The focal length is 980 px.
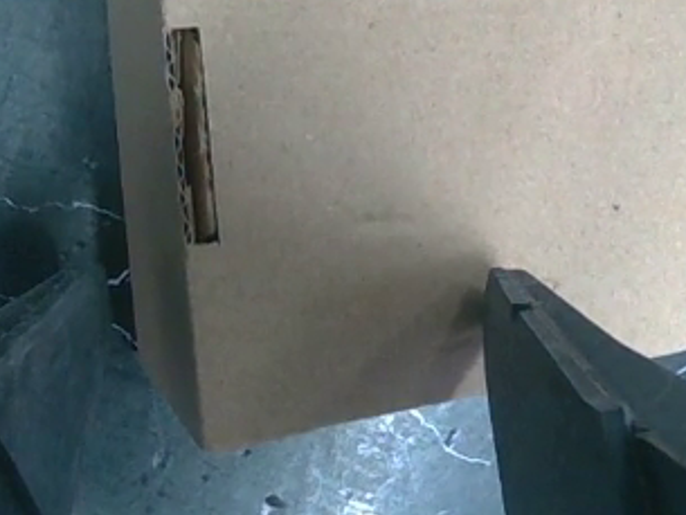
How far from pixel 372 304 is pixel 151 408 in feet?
0.216

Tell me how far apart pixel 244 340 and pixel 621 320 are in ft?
0.210

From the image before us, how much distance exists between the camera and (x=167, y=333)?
15.3 cm

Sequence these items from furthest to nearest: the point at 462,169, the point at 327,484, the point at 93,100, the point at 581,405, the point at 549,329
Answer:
the point at 327,484 → the point at 93,100 → the point at 462,169 → the point at 549,329 → the point at 581,405

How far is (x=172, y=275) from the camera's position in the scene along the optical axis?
0.474ft

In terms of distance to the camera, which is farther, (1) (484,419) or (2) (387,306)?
(1) (484,419)

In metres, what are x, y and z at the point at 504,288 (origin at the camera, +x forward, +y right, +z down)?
(0.133, 0.022, 0.004)

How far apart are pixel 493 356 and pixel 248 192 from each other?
42mm

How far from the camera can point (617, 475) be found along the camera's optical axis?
8.3 cm

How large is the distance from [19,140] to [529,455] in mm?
109

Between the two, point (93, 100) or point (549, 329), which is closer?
point (549, 329)

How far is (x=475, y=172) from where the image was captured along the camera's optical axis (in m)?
0.147

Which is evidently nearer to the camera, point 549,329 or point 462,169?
point 549,329

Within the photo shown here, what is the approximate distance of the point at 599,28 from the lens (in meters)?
0.150

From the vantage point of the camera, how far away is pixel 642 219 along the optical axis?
6.27 inches

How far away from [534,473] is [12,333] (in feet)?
0.204

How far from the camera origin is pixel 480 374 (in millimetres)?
154

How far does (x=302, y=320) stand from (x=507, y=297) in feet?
0.098

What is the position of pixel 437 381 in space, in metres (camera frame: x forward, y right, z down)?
(0.152, 0.014, 0.019)

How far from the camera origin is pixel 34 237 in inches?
7.05

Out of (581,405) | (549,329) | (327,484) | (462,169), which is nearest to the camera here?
(581,405)

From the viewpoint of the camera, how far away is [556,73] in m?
0.149

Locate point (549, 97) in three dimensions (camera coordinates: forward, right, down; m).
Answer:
(0.149, 0.032, -0.025)
